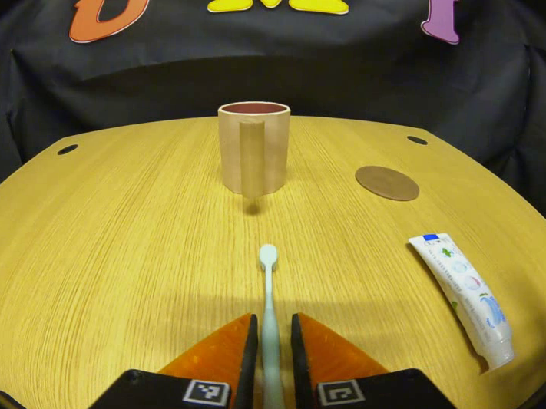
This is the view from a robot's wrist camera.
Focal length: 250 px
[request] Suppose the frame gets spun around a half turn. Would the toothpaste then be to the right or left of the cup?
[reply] Left.
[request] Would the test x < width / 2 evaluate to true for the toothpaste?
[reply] No.
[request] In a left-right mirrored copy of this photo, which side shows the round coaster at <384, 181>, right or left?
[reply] Left.
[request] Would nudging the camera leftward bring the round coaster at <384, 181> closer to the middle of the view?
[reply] No.
